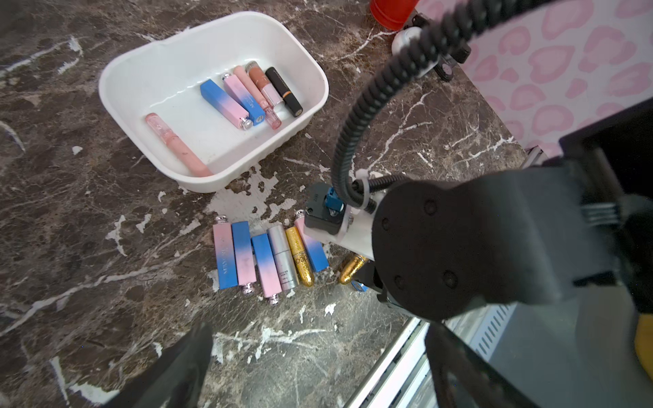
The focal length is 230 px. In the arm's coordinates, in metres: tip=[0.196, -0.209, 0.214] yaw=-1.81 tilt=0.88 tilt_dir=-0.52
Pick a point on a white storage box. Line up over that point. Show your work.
White storage box: at (116, 70)
Where the gripper would land: (264, 308)
Gap right in the image ≈ -0.178 m
Gap up in the image ≈ 0.221 m
Image right, in the arm's axes = (cos(yaw), sin(yaw)) = (cos(-1.81), sin(-1.81)) = (-0.237, -0.972)
Image up, in the arm's axes = (-sin(yaw), cos(yaw)) = (0.972, -0.237)
Move = gap right * image right + gap up * image up = -0.178 * (-0.237, -0.972) + 0.221 * (0.972, -0.237) = (0.257, 0.121) m
Goal = tip + move = (0.196, -0.209) + (0.257, 0.121) = (0.453, -0.088) m
Distance to move = sqrt(0.257^2 + 0.121^2) = 0.284 m
Already lined up (within 0.02 m)? 0.284 >= 0.02, so no
